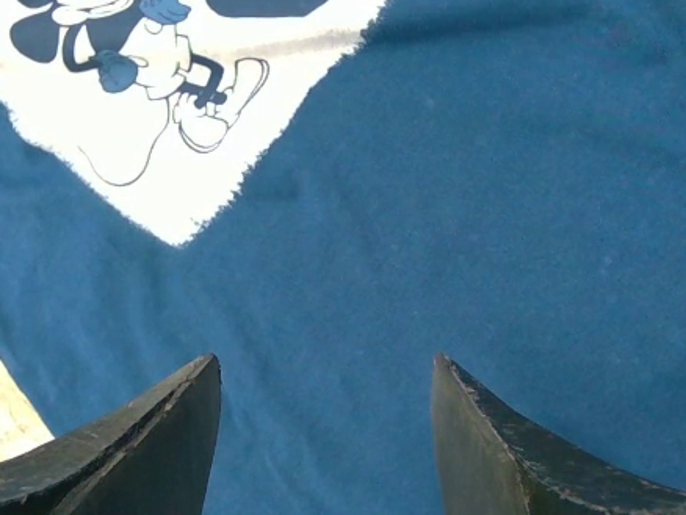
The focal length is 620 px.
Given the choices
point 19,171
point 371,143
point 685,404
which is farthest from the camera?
point 19,171

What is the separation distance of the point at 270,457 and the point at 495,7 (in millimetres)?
197

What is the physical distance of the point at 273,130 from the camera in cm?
25.7

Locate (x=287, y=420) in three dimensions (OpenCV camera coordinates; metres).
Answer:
(-0.023, 0.068, 0.255)

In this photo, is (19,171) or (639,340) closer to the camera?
(639,340)

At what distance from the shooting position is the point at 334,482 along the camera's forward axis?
248 millimetres

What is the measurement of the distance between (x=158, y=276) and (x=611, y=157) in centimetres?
19.2

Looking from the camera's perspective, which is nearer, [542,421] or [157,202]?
[542,421]

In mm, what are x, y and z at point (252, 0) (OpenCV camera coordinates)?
(-36, -103, 254)

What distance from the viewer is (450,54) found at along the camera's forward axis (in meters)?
0.229

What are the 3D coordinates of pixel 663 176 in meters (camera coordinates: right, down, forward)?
(0.105, -0.027, 0.203)

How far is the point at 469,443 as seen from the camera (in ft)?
0.337

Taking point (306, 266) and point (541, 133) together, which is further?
point (306, 266)

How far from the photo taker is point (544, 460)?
83mm

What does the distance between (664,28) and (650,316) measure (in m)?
0.094

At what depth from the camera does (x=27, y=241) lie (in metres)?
0.301

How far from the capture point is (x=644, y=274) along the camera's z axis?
20.6 centimetres

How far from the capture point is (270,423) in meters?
0.259

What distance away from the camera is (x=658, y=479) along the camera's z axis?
0.670 ft

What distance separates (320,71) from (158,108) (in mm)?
76

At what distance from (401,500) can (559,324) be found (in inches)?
3.62

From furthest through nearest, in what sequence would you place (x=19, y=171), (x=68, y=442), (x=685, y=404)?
1. (x=19, y=171)
2. (x=685, y=404)
3. (x=68, y=442)

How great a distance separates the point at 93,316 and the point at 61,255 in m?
0.034
